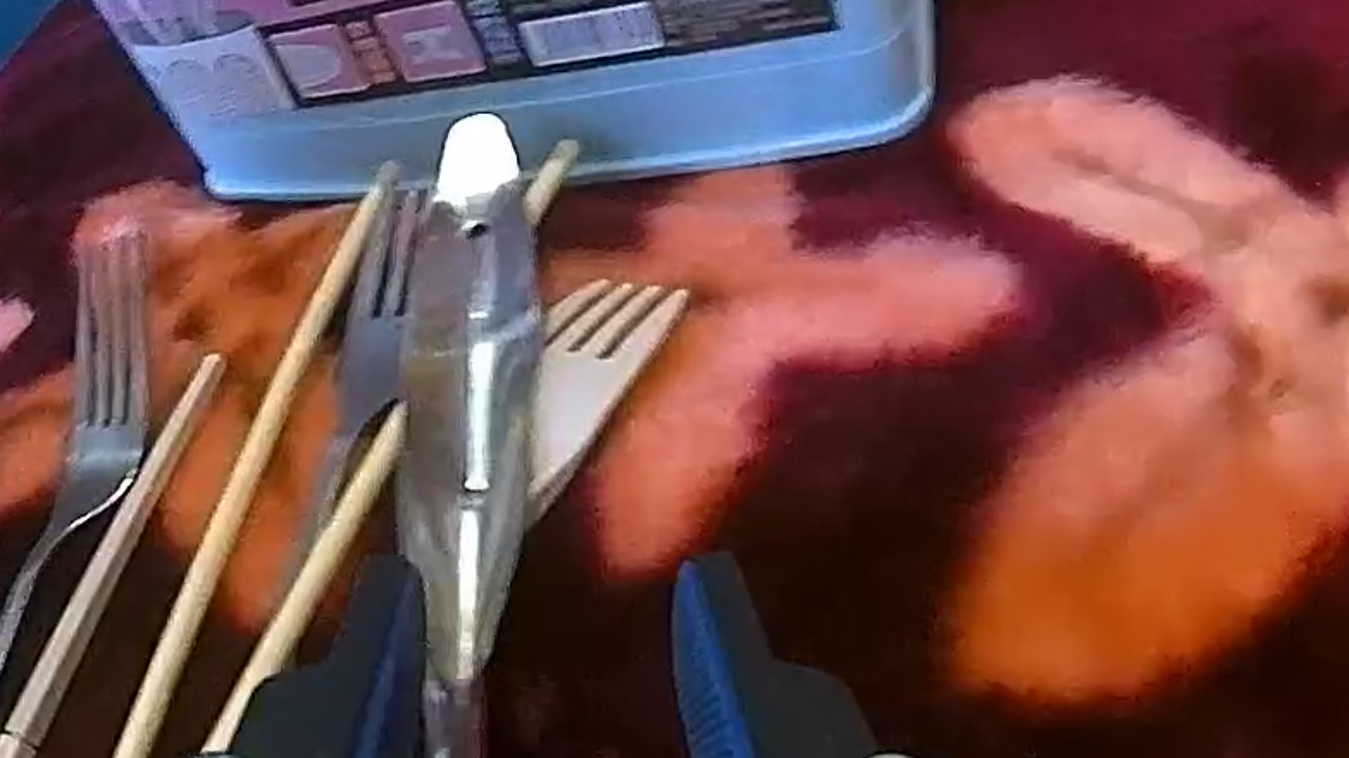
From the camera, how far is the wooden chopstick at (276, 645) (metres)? 0.158m
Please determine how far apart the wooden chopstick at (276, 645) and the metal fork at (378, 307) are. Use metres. 0.078m
